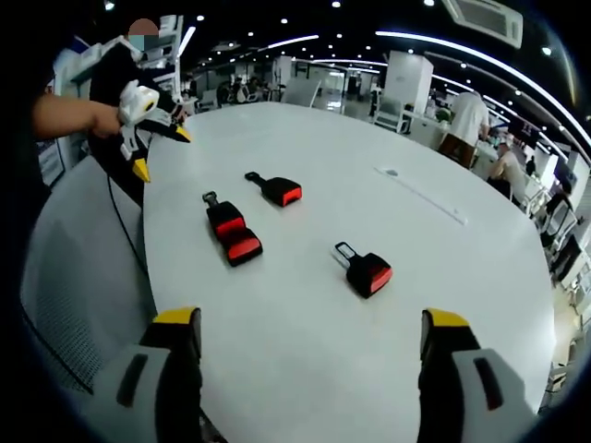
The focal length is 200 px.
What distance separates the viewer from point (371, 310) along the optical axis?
8.34 inches

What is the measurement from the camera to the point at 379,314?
0.208 m

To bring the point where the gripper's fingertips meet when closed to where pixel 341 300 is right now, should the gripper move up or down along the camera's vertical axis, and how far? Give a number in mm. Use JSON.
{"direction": "down", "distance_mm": 30}

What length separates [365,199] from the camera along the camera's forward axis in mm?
388

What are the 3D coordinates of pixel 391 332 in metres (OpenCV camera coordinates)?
(0.106, 0.127, 0.188)

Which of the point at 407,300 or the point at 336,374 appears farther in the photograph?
the point at 407,300

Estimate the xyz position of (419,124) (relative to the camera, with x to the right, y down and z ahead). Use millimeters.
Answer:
(1886, -1633, 2417)

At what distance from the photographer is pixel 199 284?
0.222 meters

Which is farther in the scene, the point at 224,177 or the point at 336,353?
the point at 224,177

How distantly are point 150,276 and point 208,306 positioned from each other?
116 millimetres

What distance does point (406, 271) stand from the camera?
256mm

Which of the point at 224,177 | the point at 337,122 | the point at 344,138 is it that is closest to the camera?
the point at 224,177

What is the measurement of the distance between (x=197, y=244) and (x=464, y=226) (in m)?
0.559

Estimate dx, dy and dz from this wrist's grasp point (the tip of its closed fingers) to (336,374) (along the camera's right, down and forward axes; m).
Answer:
(0.031, 0.091, 0.030)

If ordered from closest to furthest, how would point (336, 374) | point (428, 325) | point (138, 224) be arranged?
point (428, 325) < point (336, 374) < point (138, 224)

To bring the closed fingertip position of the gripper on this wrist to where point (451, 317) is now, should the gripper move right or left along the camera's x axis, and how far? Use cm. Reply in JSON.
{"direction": "right", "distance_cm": 8.1}

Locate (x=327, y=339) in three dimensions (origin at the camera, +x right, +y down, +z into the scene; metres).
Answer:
(0.027, 0.124, 0.186)

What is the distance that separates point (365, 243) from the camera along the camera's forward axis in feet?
0.971

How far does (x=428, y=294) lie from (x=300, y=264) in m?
0.193

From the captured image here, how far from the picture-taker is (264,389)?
13.9 cm

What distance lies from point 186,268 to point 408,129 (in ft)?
11.479

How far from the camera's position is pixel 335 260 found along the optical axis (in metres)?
0.268

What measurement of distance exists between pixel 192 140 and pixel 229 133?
0.164 metres

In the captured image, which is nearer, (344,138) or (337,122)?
(344,138)

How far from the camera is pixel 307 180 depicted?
1.415 ft

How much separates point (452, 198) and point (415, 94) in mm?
4989

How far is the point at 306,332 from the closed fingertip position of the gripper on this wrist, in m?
0.086
